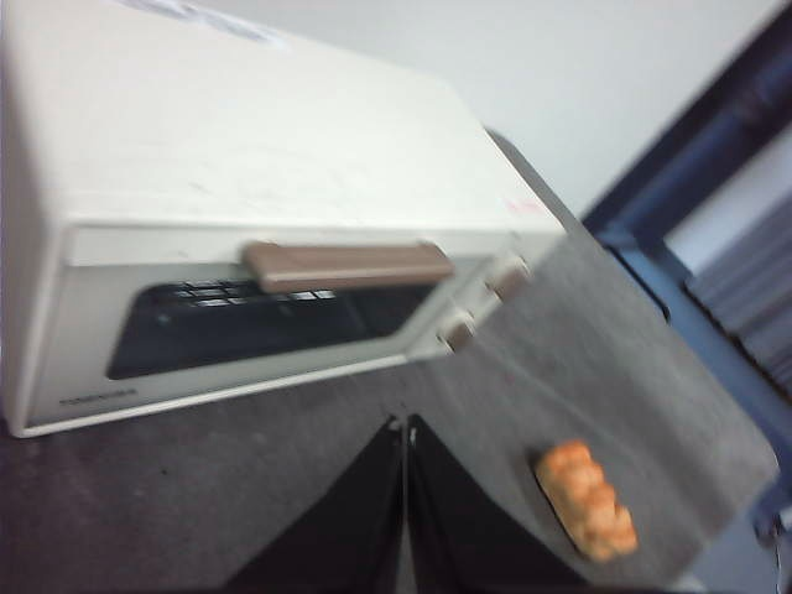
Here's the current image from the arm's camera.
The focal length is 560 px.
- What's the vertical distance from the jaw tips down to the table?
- 0.281 m
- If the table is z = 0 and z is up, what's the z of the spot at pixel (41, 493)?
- 0.000 m
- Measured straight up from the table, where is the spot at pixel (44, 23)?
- 0.202 m
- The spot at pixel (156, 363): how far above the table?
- 0.075 m
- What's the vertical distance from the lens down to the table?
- 0.372 m
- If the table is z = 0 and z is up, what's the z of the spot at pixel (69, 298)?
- 0.150 m
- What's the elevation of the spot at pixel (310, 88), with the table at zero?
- 0.202 m
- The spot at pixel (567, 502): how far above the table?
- 0.024 m
